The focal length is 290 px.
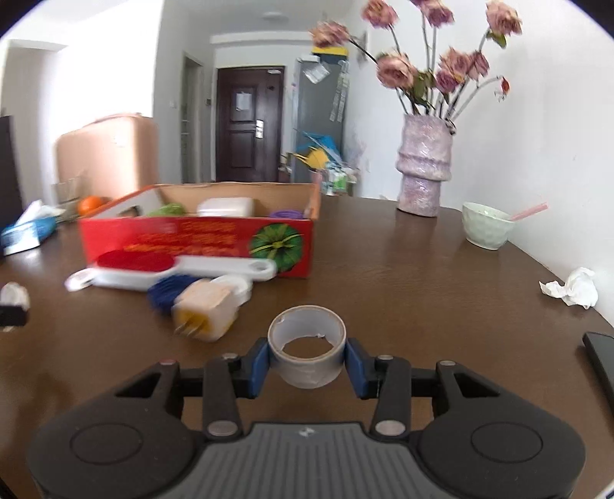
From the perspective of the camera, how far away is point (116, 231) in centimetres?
29.8

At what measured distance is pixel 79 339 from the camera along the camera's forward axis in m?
0.20

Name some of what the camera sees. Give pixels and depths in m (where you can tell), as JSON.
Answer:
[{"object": "grey tape roll", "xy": [306, 345], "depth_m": 0.225}, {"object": "crumpled tissue", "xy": [571, 288]}]

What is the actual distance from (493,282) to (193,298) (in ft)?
1.25

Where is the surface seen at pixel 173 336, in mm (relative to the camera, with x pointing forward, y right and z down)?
(224, -116, 50)

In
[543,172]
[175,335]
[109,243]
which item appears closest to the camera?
[175,335]

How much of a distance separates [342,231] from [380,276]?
0.16 m

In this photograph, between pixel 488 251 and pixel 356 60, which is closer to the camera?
pixel 488 251

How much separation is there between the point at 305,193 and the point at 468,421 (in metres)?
0.48

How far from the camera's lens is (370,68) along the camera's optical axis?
1.67 meters

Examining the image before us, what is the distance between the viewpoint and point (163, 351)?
20.5 cm

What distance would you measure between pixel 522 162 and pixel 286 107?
14.832ft

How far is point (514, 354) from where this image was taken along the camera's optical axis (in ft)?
0.70

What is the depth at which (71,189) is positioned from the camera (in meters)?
0.51

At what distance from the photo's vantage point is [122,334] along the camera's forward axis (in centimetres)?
21.6

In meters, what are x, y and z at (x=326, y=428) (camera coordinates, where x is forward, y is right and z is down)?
(0.056, 0.004, 0.033)

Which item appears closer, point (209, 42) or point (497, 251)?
point (497, 251)

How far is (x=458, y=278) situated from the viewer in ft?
1.15
